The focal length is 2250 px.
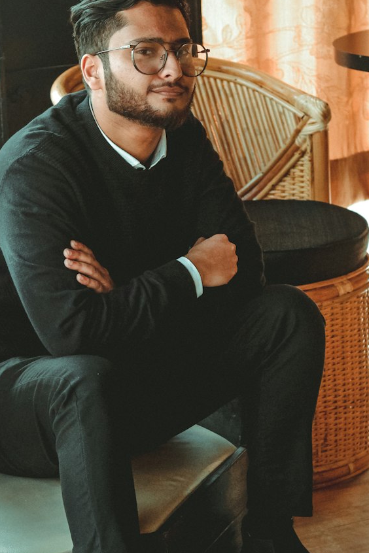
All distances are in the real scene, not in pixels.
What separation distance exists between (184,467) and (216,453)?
140 millimetres

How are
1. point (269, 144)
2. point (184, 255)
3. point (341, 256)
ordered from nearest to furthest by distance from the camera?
1. point (184, 255)
2. point (341, 256)
3. point (269, 144)

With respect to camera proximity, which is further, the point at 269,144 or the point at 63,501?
the point at 269,144

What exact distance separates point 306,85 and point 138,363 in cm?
279

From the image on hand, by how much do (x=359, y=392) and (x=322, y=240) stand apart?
394 millimetres

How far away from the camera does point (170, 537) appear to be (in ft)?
11.8

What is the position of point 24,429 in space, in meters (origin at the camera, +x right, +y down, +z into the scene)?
(-0.25, 0.24, 3.54)

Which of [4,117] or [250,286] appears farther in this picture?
[4,117]

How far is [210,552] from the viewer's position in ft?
12.7

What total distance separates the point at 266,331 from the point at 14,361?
45 cm

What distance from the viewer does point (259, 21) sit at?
20.4 ft

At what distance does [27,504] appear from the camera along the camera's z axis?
3.57 m

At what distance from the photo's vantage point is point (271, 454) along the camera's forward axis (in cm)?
385

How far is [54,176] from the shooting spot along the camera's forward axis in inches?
142

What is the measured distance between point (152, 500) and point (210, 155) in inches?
29.6

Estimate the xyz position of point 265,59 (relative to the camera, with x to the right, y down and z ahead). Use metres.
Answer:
(0.23, -0.60, 6.27)

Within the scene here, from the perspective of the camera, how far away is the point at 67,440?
3323mm

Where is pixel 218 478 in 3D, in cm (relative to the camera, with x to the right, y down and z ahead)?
(6, 35, 387)

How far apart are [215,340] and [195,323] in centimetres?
5

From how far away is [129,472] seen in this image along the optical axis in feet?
10.9

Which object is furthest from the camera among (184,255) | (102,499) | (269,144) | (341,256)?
(269,144)

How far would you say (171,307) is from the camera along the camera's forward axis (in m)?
3.63
